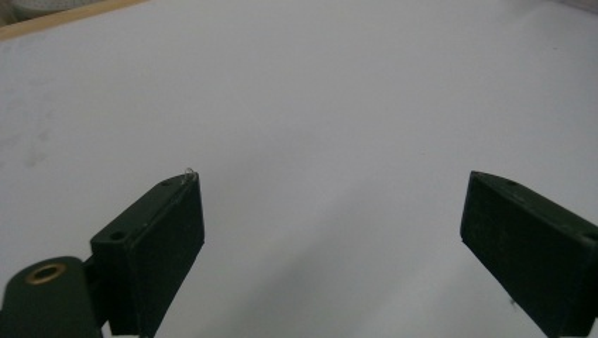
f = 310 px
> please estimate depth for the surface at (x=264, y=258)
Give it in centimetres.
16cm.
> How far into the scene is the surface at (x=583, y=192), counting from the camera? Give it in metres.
0.18m.
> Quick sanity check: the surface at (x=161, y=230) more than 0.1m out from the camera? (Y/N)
N.
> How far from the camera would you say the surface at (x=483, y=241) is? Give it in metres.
0.09m.
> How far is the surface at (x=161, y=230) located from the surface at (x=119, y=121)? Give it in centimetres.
18cm.
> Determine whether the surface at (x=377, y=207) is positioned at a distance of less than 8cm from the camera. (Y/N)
N.
